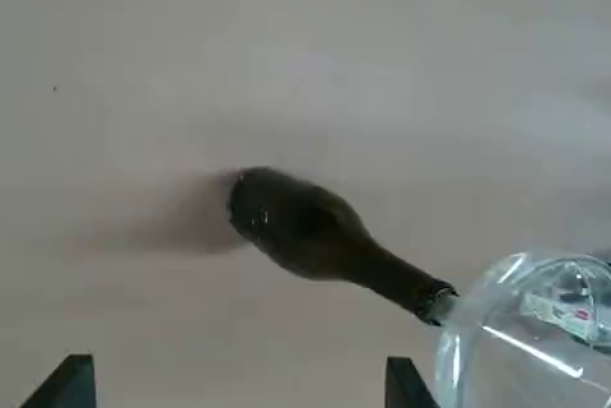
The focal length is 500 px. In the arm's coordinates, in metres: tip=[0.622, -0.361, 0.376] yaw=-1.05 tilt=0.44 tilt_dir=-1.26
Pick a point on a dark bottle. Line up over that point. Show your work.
Dark bottle: at (302, 225)
Spot straight below the gripper: (107, 180)
Error right in the image ≈ 0.145 m
Error up in the image ≈ -0.028 m
Image right, in the arm's axes = (cos(yaw), sin(yaw)) = (cos(-1.05), sin(-1.05)) = (0.498, -0.867)
Image up, in the arm's axes = (-sin(yaw), cos(yaw)) = (0.867, 0.498)
Move = error right × image right + error up × image up = 0.145 × (0.498, -0.867) + (-0.028) × (0.867, 0.498) = (0.048, -0.140) m
New position = tip + move = (0.622, -0.361) + (0.048, -0.140) = (0.670, -0.501) m
Length of the move = √(0.048² + (-0.140)²) = 0.148 m
Already lined up (within 0.02 m)? 0.148 ≥ 0.02, so no
